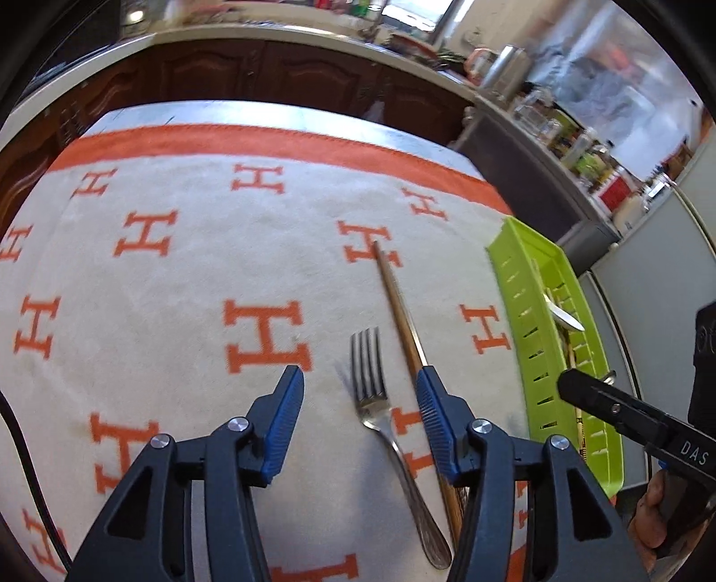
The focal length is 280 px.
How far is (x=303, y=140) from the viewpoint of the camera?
0.896 feet

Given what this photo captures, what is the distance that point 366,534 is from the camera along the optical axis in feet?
0.351

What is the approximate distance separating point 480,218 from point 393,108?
27.37 inches

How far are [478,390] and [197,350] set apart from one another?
0.606ft

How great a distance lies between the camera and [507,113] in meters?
0.733

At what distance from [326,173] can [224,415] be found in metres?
0.229

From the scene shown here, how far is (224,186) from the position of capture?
0.196 m

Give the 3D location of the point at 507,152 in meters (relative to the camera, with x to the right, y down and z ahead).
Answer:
(0.462, -0.462, 0.658)

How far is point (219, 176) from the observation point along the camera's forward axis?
0.200m

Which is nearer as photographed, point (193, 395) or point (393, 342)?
point (193, 395)

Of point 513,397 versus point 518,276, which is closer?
point 513,397

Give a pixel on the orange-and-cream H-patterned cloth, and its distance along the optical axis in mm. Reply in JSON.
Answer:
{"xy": [188, 278], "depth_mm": 147}

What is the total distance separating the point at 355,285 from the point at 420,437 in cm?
10.8

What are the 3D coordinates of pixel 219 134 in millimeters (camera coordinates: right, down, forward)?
(-151, -186, 234)

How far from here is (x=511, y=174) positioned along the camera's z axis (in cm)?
65.8

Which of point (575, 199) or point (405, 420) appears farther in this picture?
point (575, 199)

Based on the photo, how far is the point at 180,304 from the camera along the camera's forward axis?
0.451 ft

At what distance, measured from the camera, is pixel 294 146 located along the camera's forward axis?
260 mm
